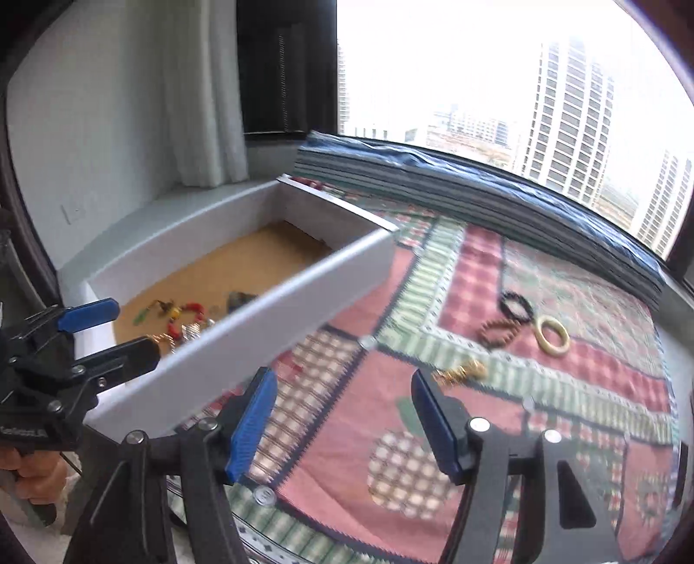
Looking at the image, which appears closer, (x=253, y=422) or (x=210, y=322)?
(x=253, y=422)

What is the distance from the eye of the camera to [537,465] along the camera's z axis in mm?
53

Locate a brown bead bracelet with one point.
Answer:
(498, 334)

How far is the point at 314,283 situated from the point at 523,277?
0.422 m

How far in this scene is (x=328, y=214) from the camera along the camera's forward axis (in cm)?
46.4

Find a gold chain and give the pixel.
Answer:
(462,372)

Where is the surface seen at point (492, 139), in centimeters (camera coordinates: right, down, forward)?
(41.8, -44.8, 55.8)

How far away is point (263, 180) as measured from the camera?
818 mm

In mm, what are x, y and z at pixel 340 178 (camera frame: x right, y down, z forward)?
(-8, -340, 693)

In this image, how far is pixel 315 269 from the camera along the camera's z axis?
0.316m

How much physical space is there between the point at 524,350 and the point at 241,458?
1.345 ft

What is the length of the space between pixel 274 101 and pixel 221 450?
1.069 m

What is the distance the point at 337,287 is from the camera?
359mm

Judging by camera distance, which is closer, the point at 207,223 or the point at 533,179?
the point at 207,223

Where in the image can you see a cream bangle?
(551, 334)

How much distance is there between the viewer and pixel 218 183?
81.8 centimetres

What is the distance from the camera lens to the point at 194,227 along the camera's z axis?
1.465 ft

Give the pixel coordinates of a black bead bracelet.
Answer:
(515, 306)

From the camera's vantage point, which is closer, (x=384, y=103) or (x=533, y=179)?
(x=533, y=179)

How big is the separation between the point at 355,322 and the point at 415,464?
0.215 metres

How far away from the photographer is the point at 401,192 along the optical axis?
63.6 centimetres
